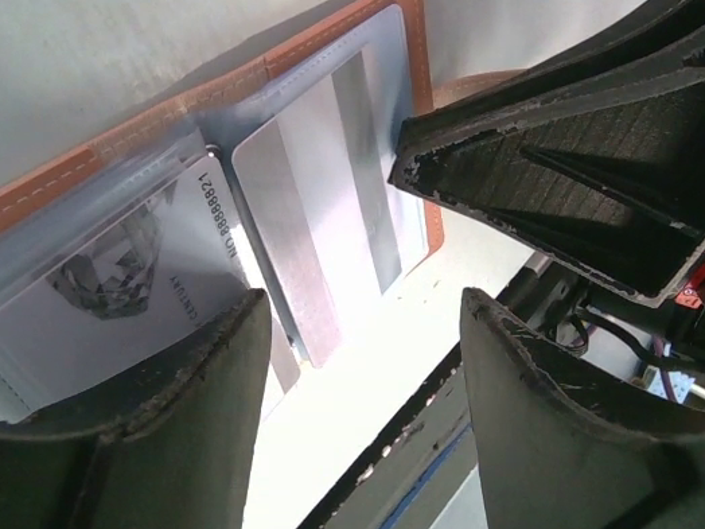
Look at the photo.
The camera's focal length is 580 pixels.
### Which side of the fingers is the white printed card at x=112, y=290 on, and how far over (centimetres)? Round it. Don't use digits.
five centimetres left

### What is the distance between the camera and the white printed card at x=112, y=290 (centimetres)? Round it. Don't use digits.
eleven centimetres

